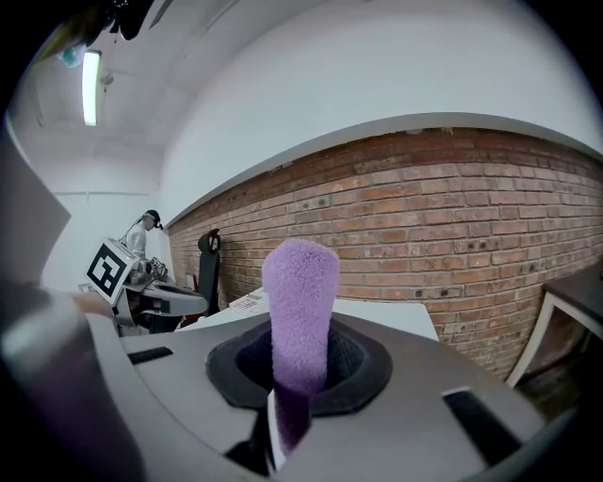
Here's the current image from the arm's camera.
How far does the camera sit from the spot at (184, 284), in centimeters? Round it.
182
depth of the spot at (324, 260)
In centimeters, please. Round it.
8
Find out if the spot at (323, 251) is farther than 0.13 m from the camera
no
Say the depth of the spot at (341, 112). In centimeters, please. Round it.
42
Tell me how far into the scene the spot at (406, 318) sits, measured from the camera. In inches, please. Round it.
15
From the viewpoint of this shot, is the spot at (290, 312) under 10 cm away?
yes
